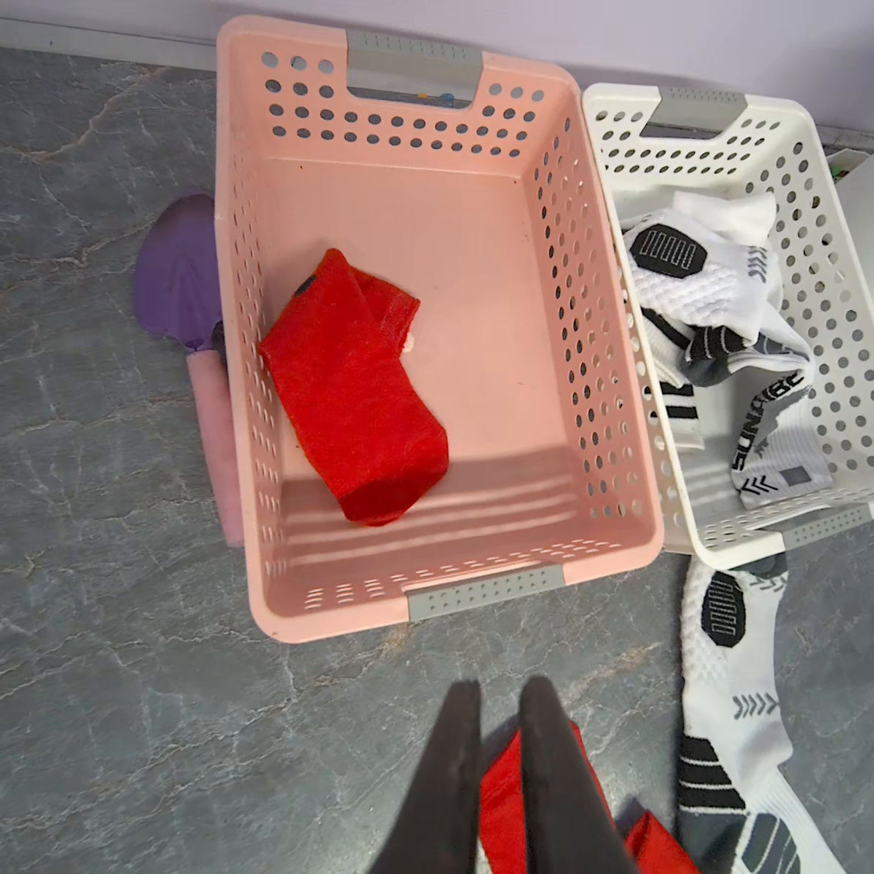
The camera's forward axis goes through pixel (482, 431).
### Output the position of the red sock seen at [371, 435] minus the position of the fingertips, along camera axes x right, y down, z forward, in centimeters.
(-7.1, -4.8, 19.5)

